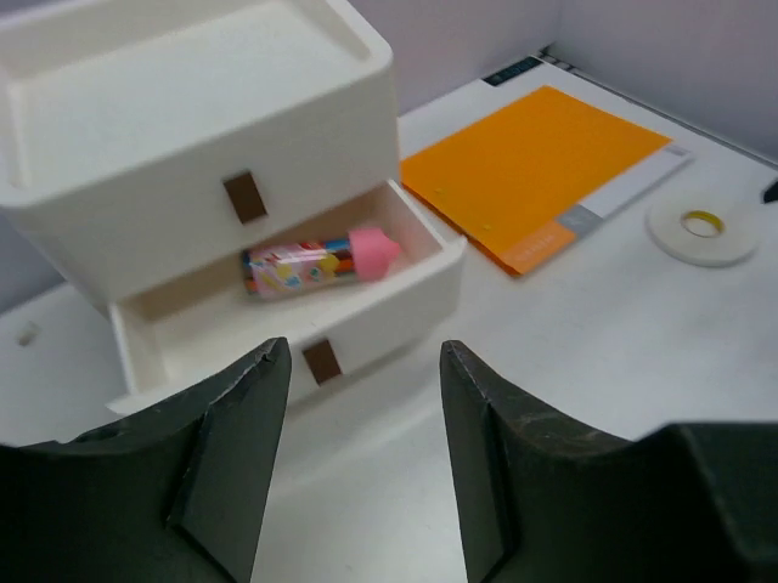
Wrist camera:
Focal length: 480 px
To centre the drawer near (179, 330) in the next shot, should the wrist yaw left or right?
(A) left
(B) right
A
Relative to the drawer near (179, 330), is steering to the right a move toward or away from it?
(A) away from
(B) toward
A
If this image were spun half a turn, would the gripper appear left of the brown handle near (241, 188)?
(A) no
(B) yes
B
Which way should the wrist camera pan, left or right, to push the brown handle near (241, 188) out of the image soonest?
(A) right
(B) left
A
